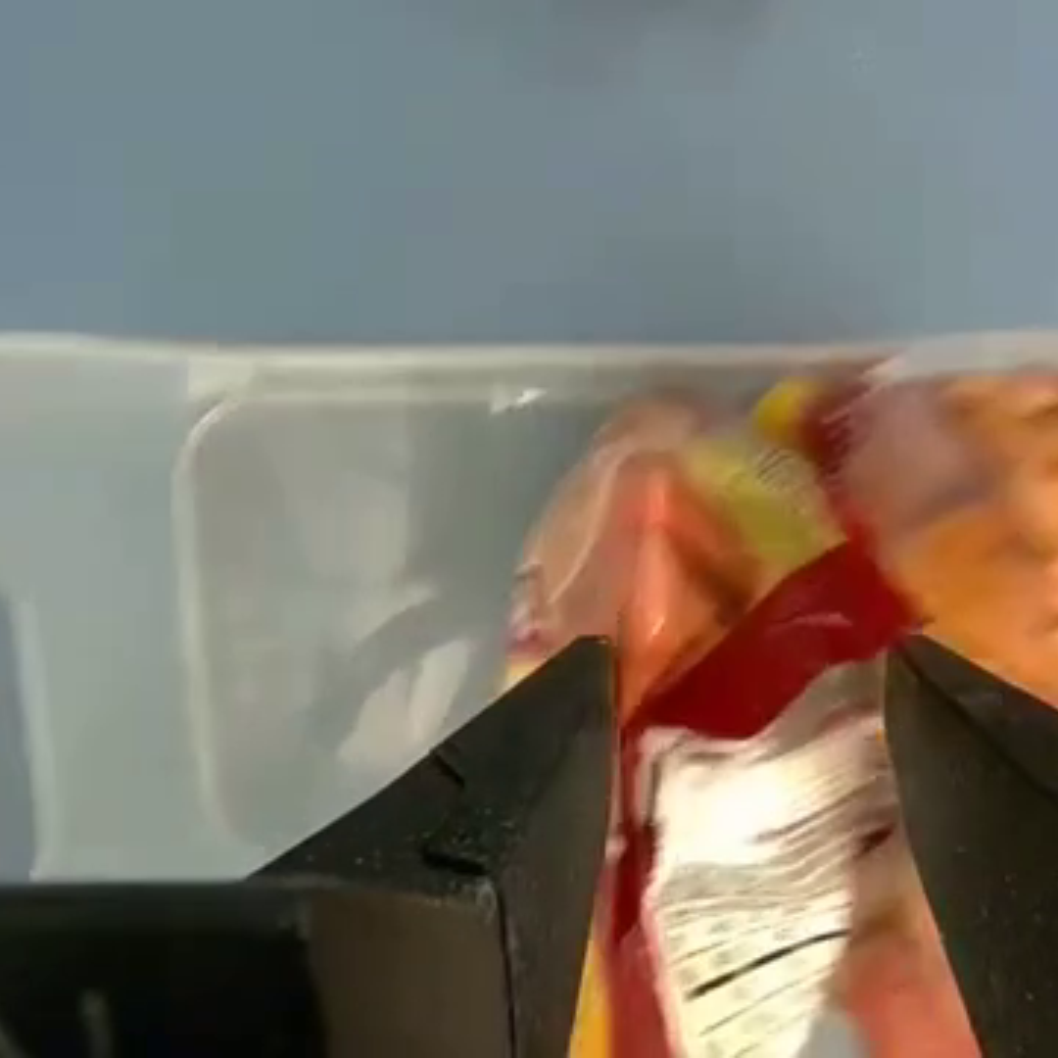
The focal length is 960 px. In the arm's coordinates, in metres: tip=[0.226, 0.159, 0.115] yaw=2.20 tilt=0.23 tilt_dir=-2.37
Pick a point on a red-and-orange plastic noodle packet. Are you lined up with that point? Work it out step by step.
Red-and-orange plastic noodle packet: at (924, 559)
Going straight down, the gripper lands at: (764, 662)
Error right in the picture ≈ 0.023 m
Error up in the picture ≈ 0.010 m
Picture right, in the arm's axes = (cos(yaw), sin(yaw)) = (cos(2.20), sin(2.20)) = (-0.589, 0.808)
Picture up, in the arm's axes = (-sin(yaw), cos(yaw)) = (-0.808, -0.589)
Move = error right × picture right + error up × picture up = 0.023 × (-0.589, 0.808) + 0.010 × (-0.808, -0.589) = (-0.022, 0.013) m
New position = tip + move = (0.226, 0.159) + (-0.022, 0.013) = (0.204, 0.172) m
Length of the move = √((-0.022)² + 0.013²) = 0.026 m
Lined up (within 0.02 m)? 0.026 ≥ 0.02, so no
